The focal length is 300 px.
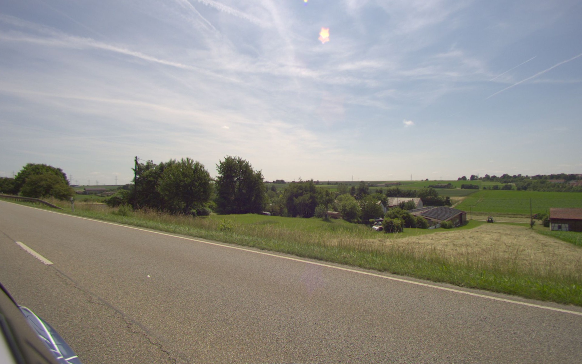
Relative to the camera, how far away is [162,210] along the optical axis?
52385 mm

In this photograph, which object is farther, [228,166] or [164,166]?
[228,166]

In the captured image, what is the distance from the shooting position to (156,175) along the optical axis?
2061 inches

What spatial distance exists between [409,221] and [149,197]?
61.0 metres

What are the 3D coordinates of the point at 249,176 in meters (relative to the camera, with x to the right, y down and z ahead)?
(-8.90, -0.92, 72.61)

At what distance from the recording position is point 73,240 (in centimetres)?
969

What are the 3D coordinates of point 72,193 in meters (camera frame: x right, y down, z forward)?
(-31.14, 1.82, 44.03)

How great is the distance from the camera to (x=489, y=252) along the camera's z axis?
92.7ft

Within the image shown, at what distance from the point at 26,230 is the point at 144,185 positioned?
43610 millimetres

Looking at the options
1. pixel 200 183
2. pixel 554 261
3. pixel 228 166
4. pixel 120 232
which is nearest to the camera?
pixel 120 232

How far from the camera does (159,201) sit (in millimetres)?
50783

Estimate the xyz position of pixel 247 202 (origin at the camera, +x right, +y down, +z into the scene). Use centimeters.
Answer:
(-947, 505, 7331)

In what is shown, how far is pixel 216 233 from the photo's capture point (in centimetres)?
1283

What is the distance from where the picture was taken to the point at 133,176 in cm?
5341

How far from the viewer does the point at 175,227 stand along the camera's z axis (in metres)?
14.8

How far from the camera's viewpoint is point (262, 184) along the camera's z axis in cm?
6856

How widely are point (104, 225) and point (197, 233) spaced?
222 inches

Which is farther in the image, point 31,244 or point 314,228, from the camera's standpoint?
point 314,228

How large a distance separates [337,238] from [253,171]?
45.8m

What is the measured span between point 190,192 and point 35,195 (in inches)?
836

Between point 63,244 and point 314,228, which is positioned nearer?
point 63,244

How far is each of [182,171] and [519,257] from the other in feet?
131

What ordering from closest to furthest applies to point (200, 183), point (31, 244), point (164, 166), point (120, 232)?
point (31, 244) < point (120, 232) < point (200, 183) < point (164, 166)
